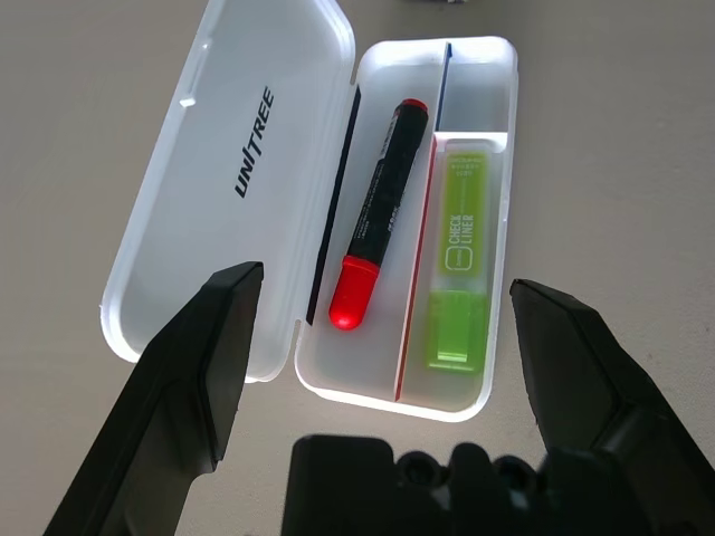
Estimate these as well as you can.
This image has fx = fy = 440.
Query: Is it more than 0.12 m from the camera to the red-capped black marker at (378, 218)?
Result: yes
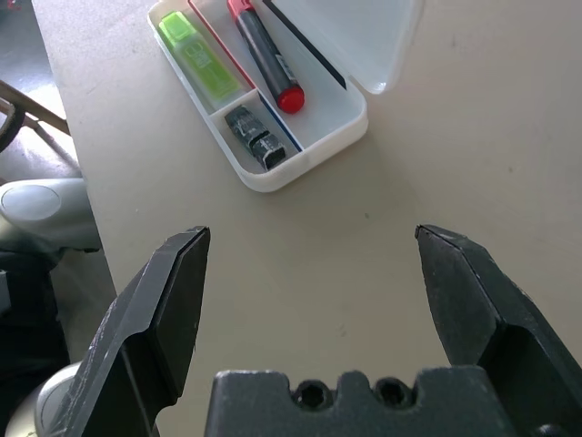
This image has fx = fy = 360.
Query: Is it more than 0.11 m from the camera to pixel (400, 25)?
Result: yes
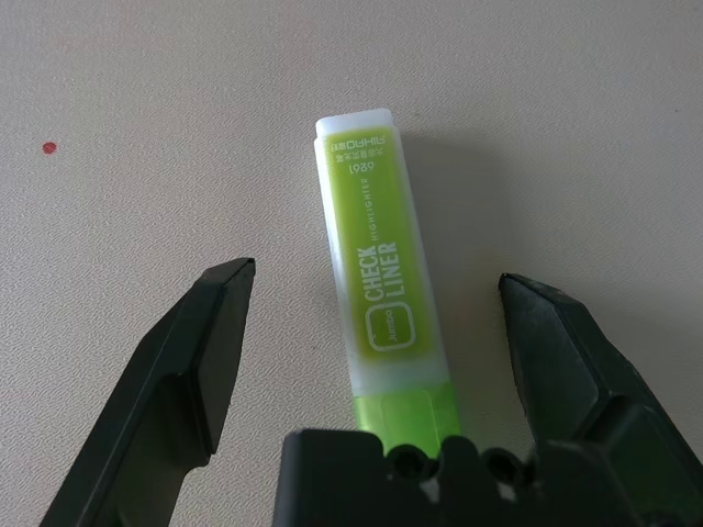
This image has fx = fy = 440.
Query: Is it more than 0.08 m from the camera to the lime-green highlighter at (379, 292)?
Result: yes
